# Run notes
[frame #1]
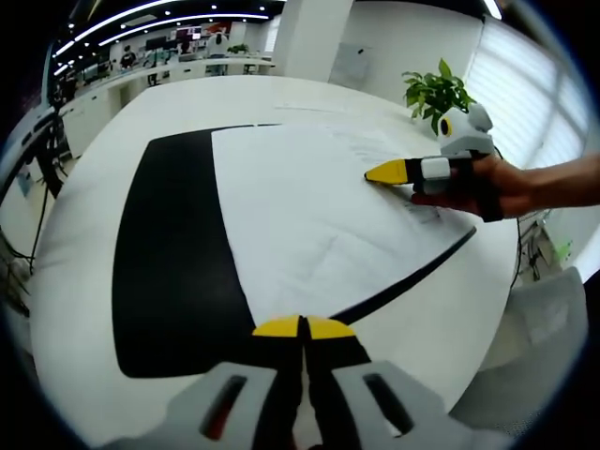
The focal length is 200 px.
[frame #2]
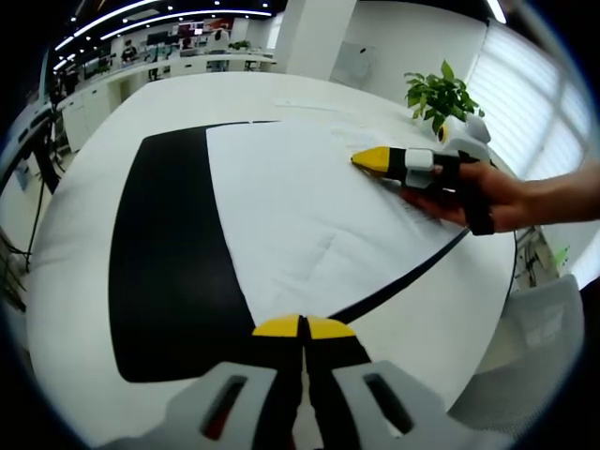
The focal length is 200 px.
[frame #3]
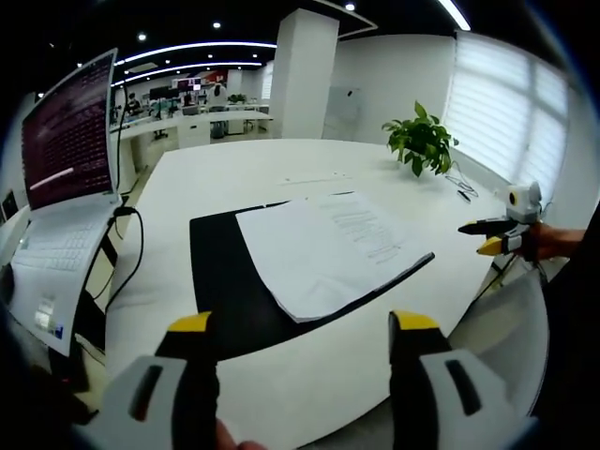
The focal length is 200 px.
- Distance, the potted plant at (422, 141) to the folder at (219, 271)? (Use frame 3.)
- About 0.981 meters.
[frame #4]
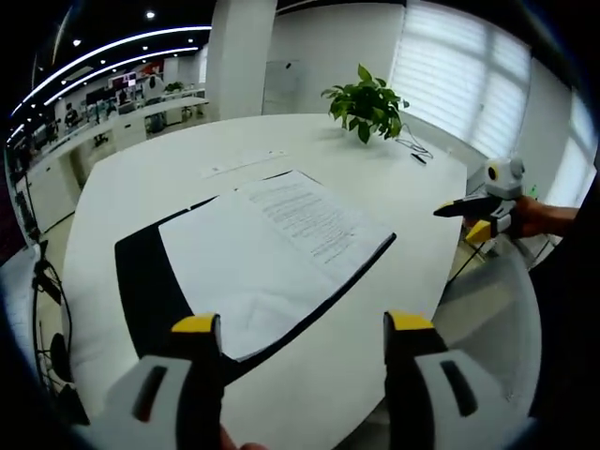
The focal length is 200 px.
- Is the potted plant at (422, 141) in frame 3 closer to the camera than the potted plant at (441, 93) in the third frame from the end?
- No.
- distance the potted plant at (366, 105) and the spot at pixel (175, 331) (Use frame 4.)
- About 0.946 meters.
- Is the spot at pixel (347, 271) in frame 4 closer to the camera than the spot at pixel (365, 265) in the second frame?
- No.
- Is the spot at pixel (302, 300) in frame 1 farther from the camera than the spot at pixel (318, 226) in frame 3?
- No.
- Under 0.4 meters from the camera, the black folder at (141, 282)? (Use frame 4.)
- Yes.
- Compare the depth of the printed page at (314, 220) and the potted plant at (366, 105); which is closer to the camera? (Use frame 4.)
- The printed page.
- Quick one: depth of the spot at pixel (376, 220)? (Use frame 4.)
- About 0.415 meters.
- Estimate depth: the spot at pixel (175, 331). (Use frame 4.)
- About 0.072 meters.
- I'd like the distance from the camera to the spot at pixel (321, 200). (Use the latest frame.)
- About 0.429 meters.
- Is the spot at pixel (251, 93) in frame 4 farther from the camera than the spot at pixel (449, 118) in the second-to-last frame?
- Yes.
